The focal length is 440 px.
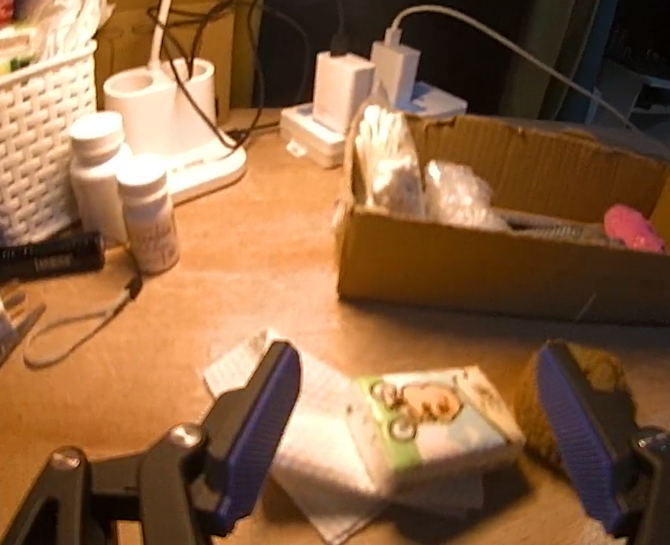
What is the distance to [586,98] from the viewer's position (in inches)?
37.58

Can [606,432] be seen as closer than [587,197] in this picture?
Yes

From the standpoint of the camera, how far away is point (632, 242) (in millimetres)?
252

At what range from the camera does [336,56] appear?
0.32m

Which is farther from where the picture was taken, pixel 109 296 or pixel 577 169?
pixel 577 169

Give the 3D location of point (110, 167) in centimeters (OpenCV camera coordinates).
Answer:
(-13.3, -5.7, 22.8)

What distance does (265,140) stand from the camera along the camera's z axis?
1.249ft

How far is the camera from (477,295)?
23.2cm

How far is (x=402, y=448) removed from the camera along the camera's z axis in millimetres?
146

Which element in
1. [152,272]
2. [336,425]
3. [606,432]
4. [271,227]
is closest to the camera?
[606,432]

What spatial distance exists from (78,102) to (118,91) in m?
0.07

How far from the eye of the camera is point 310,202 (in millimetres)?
316

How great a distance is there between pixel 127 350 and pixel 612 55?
1.35 meters

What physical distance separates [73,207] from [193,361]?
147mm

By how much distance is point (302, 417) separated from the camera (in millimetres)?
173

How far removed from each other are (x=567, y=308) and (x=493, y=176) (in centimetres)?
12.0

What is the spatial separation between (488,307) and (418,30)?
737 millimetres

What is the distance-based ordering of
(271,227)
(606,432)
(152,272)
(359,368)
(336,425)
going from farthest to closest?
(271,227) → (152,272) → (359,368) → (336,425) → (606,432)

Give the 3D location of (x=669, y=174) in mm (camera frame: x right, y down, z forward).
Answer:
(270, -77, 278)

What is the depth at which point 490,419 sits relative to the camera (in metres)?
0.16

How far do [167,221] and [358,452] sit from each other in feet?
0.52

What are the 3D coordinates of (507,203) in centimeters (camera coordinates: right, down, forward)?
(13.2, -5.3, 31.8)
